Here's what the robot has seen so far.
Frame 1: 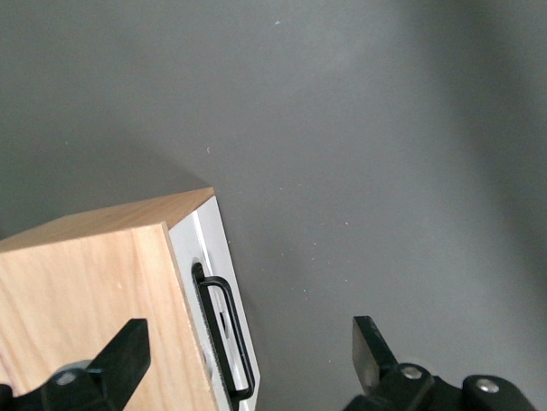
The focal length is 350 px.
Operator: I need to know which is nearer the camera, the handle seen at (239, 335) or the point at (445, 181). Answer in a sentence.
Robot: The handle seen at (239, 335) sits closer.
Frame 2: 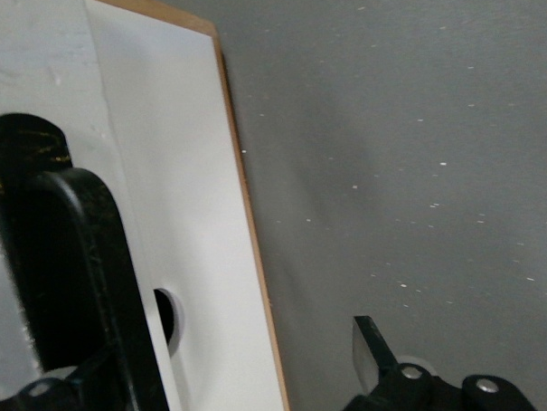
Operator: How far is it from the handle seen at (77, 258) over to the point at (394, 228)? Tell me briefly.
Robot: Close to 6.9 inches.
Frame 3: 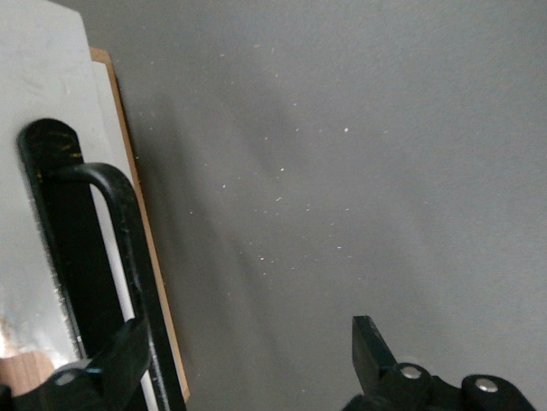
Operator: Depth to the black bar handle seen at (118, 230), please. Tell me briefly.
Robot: 6.1 inches from the camera.
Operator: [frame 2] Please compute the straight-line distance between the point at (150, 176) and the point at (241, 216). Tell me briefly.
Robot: Just about 3.3 inches.
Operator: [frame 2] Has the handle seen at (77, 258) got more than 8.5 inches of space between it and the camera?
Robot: no
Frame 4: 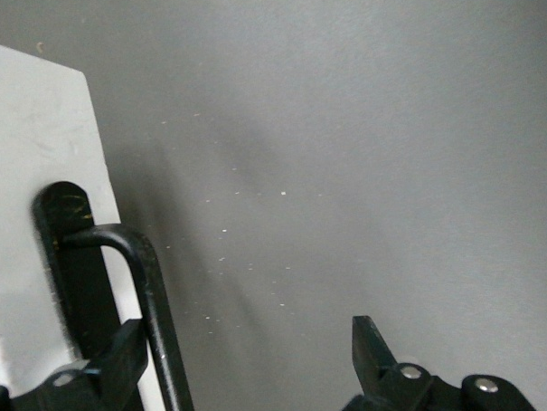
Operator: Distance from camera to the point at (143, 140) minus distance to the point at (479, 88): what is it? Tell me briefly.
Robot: About 1.7 inches.
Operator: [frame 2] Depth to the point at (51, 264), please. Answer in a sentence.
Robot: It's roughly 4.7 inches from the lens.
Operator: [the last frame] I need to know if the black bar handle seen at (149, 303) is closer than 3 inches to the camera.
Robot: no
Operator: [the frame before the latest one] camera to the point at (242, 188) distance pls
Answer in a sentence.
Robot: The depth is 11.8 inches.
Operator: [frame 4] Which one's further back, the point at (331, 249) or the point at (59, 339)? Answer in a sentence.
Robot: My answer is the point at (331, 249).
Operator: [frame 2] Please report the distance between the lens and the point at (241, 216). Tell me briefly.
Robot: Approximately 9.9 inches.
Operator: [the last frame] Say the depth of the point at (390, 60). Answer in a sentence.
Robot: I'd estimate 10.1 inches.
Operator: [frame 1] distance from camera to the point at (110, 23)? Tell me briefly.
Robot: 19.6 inches, roughly.
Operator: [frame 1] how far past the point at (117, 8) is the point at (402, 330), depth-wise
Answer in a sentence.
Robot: It's 3.0 inches deeper.
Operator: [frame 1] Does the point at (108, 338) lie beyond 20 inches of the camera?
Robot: no
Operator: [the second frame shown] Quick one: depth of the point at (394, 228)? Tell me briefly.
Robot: Around 8.7 inches.
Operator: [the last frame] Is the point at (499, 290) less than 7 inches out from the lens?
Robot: no
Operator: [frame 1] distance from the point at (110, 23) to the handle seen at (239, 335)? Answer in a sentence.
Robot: I'd say 18.3 inches.
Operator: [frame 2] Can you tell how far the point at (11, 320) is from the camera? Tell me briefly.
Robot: 4.5 inches from the camera.
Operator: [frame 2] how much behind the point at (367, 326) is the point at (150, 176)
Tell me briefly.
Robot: Around 1.8 inches, I think.
